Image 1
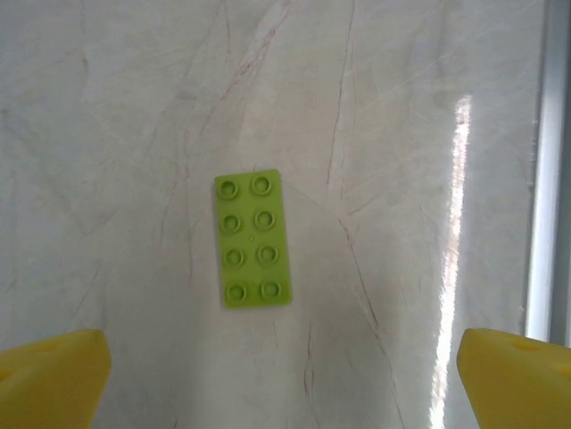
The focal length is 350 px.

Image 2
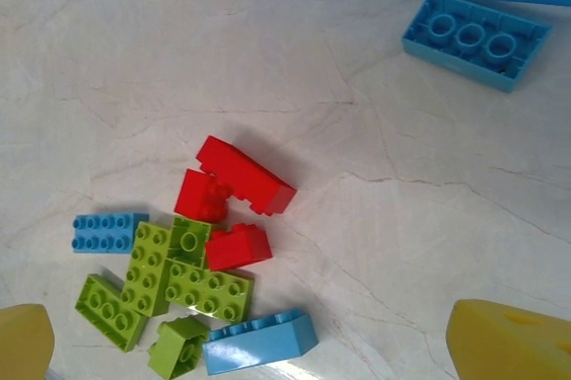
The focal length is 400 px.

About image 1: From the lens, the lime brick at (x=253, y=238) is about 16.3 cm away.
